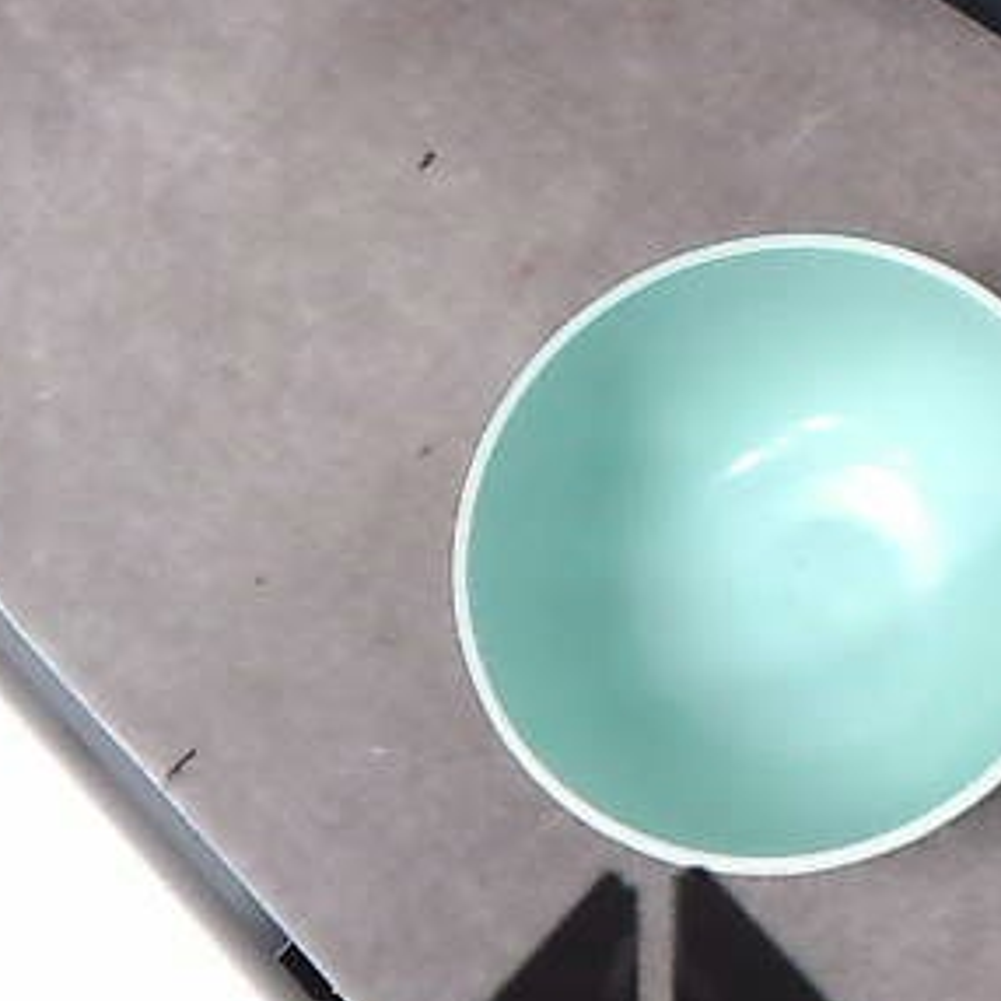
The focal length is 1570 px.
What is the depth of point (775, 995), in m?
0.099
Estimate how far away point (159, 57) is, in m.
0.429
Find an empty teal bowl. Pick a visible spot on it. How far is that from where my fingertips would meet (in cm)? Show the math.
Where the fingertips would meet: pixel (659, 923), depth ~ 12.3 cm
Empty teal bowl: pixel (785, 554), depth ~ 33.6 cm
Forward = object depth - fingertip depth = 33.6 - 12.3 = 21.3 cm
Right of the fingertips ~ 2.9 cm
Down from the fingertips ~ -2.8 cm
Straight-line distance = sqrt(forward**2 + right**2 + down**2) = sqrt(21.3**2 + 2.9**2 + (-2.8)**2) = 21.7 cm
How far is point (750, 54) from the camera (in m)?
0.379
